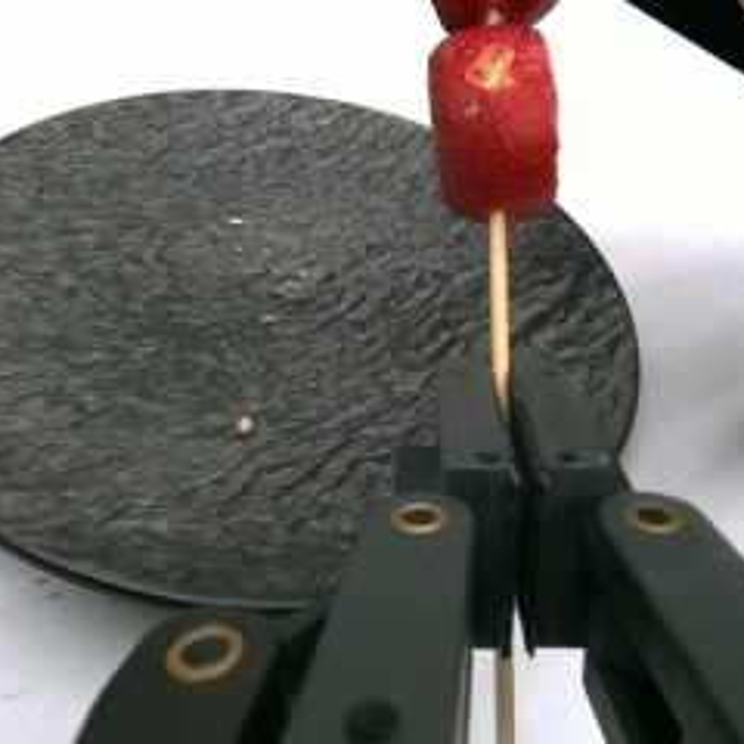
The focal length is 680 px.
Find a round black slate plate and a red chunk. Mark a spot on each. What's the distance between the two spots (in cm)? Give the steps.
Round black slate plate: pixel (193, 261), depth ~ 20.7 cm
Red chunk: pixel (488, 66), depth ~ 9.7 cm
Difference in the image plane ~ 8.2 cm
Depth difference = 20.7 - 9.7 = 11.0 cm
Distance = sqrt(difference in the image plane**2 + depth difference**2) = sqrt(8.2**2 + 11.0**2) = 13.7 cm
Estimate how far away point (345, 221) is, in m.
0.236
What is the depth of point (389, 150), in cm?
26.0
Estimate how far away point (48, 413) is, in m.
0.155
